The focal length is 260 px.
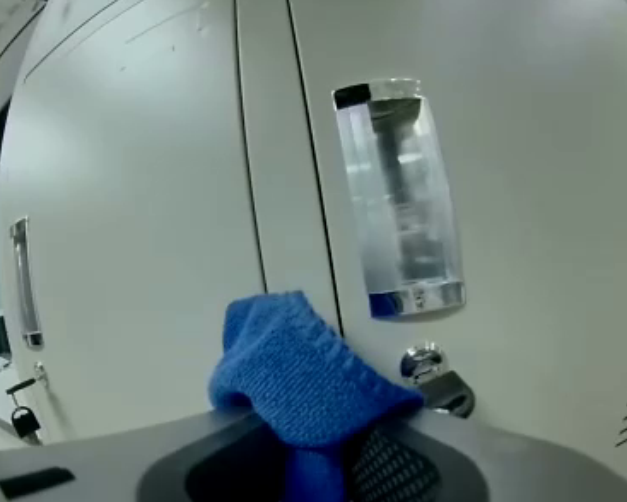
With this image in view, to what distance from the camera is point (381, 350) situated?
0.349 ft

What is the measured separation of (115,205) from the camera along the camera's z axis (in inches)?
5.17

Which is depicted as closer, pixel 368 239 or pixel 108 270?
pixel 368 239

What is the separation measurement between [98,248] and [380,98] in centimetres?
17.7

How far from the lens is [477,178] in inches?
3.99

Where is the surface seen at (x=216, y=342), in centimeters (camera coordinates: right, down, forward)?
(-4.9, 4.5, 11.9)

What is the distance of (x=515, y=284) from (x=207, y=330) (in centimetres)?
14.8

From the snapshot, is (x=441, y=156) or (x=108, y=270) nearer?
(x=441, y=156)

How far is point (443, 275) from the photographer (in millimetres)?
103

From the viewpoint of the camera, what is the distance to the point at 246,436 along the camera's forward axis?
0.065 metres

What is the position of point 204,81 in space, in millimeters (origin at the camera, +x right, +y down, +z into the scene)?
(-59, -94, 124)

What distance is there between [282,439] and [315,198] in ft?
0.312

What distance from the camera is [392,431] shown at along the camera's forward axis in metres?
0.065

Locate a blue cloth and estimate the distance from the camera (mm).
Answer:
(298, 398), 75 mm

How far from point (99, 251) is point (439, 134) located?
7.69 inches

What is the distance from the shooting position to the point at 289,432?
7.2 centimetres

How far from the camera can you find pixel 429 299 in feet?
0.340

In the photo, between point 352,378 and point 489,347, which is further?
point 489,347

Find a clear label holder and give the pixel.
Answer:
[400, 202]

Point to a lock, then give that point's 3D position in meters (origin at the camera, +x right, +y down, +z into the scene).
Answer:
(436, 381), at (0.055, 0.057, 0.099)
